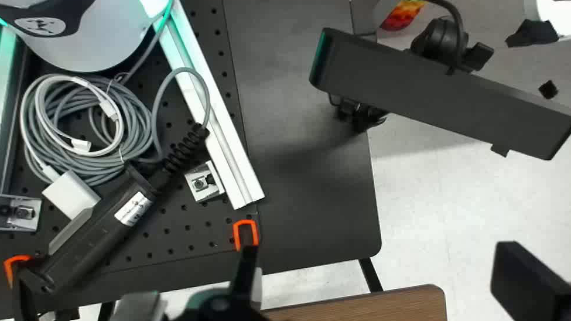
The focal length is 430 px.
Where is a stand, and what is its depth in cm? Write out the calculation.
Pixel: (441, 94)
Endpoints: (313, 64), (566, 107)
Size in the image = √((566 - 313)² + (107 - 64)²) = 257 px
Physical size ≈ 16.5 cm
Depth = focal length × physical size / size in the image = 430 × 16.5 / 257 = 27.6 cm
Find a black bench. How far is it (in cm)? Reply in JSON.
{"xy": [312, 205], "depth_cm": 56.2}
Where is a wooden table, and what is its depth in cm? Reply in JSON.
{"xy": [395, 319], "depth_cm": 62.6}
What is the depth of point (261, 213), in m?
0.555
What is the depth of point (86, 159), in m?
0.498
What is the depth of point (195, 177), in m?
0.520
